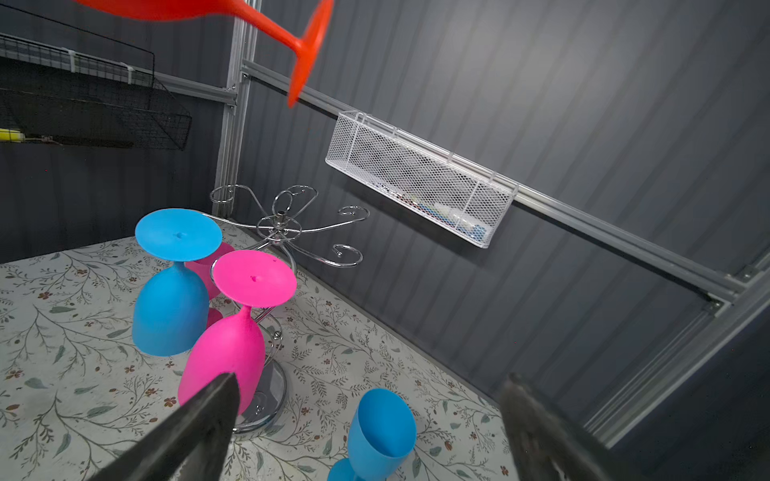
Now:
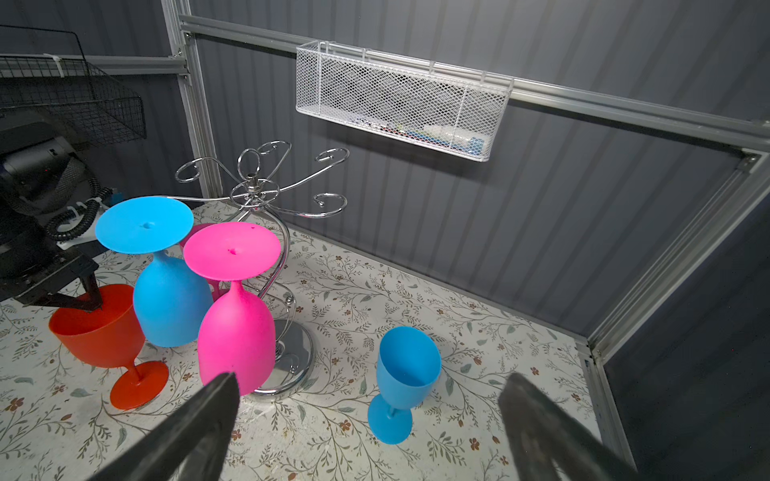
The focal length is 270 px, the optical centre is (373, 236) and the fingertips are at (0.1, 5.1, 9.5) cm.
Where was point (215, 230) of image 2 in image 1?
[243, 255]
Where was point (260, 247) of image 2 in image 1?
[278, 280]
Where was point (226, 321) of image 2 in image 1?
[225, 342]
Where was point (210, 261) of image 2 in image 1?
[233, 283]
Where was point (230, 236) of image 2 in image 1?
[255, 264]
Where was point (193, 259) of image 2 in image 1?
[219, 278]
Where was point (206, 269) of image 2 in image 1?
[228, 289]
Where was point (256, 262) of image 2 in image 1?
[273, 294]
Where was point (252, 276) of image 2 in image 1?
[267, 306]
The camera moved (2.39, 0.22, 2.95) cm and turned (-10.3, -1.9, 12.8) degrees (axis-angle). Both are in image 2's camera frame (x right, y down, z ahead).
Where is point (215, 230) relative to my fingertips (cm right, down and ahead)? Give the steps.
Match in image 1: (243, 255)
Lens distortion: small
With the camera's turn undone = (243, 255) rotated by (10.3, 1.9, -12.8) degrees = (256, 234)
Shift in x = 256 − 215 = 41 px
Pixels from centre = 256 − 373 = -117 px
Depth = (focal length × move right − pixels from centre × move ahead) / shift = (270 × 2.39 − (-117) × 2.95) / 41 = (645.3 − (-345.15)) / 41 = 990.45 / 41 = 24.2 cm
Right of the camera = (x − centre x) × depth / focal length = (215 − 373) × 24.2 / 270 = -14.2 cm
Down from the camera = (y − centre y) × depth / focal length = (230 − 236) × 24.2 / 270 = -0.5 cm
From the fingertips = (right, down, depth) − fingertips = (-14.2, -0.5, 24.2) − (0.1, 5.1, 9.5) = (-14.3, -5.6, 14.7) cm
Between the fingers? no
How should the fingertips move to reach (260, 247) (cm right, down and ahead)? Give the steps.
Match in image 1: (278, 280)
Lens distortion: small
With the camera's turn undone = (278, 280) rotated by (10.3, 1.9, -12.8) degrees = (296, 250)
Shift in x = 296 − 260 = 36 px
Pixels from centre = 296 − 373 = -77 px
Depth = (focal length × move right − pixels from centre × move ahead) / shift = (270 × 2.39 − (-77) × 2.95) / 36 = (645.3 − (-227.15)) / 36 = 872.45 / 36 = 24.2 cm
Right of the camera = (x − centre x) × depth / focal length = (260 − 373) × 24.2 / 270 = -10.1 cm
Down from the camera = (y − centre y) × depth / focal length = (247 − 236) × 24.2 / 270 = 1.0 cm
From the fingertips = (right, down, depth) − fingertips = (-10.1, 1.0, 24.2) − (0.1, 5.1, 9.5) = (-10.2, -4.1, 14.7) cm
Between the fingers? no
